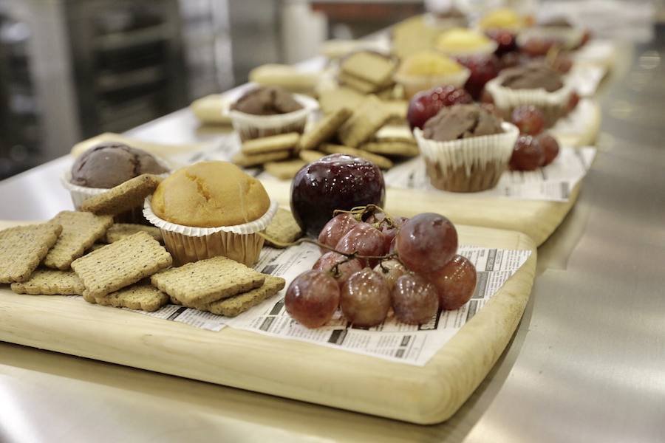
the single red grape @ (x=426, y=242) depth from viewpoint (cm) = 58
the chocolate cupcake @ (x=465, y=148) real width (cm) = 6
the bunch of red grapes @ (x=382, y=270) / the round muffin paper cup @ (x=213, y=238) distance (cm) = 11
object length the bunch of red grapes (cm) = 9
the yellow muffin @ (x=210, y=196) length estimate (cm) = 7
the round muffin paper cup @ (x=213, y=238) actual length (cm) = 7
